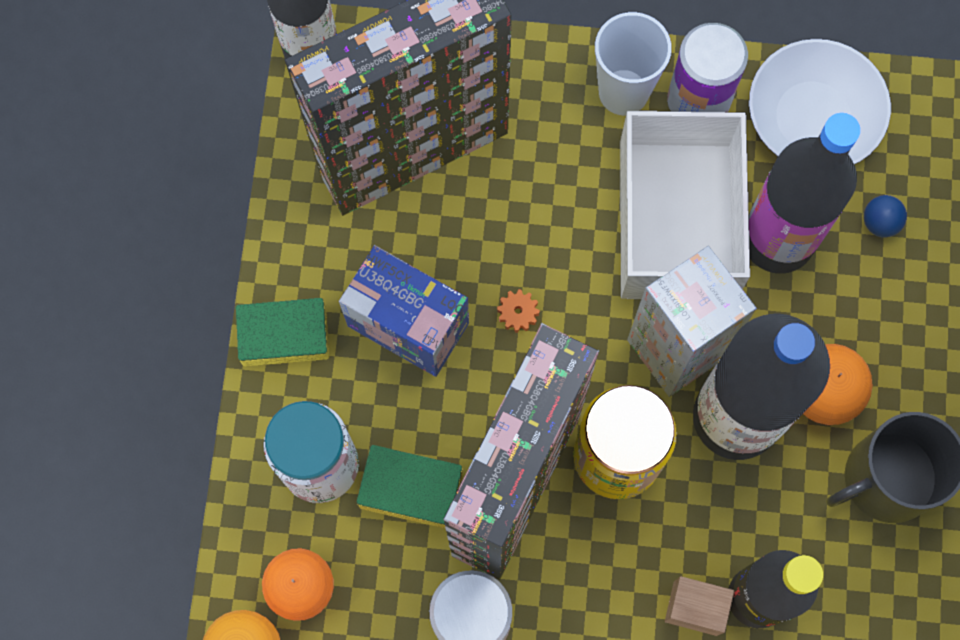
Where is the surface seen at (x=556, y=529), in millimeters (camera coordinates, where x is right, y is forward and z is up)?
(75, 1535, -205)

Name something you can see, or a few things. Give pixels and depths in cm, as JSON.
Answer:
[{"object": "ball", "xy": [885, 216], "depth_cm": 157.1}, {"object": "jar", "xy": [624, 441], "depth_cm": 141.1}]

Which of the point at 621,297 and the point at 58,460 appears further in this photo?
the point at 58,460

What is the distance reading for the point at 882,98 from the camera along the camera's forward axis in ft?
5.291

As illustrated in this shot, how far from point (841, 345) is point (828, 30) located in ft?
3.038

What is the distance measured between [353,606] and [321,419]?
8.33 inches

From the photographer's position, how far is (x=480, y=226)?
63.54 inches

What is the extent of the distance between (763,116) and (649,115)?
145 mm

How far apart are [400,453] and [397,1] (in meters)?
1.015

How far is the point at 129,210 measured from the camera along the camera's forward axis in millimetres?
2255

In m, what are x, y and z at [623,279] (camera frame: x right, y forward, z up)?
(0.143, 1.567, 0.040)

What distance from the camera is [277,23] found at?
155.9 centimetres

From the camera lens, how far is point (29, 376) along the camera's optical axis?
219.4 cm

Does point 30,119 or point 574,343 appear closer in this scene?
point 574,343

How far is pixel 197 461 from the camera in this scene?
2.162 metres

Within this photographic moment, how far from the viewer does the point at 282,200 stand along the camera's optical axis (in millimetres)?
1622

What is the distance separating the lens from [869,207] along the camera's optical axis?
158.4 centimetres

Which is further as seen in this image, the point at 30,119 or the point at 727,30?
the point at 30,119
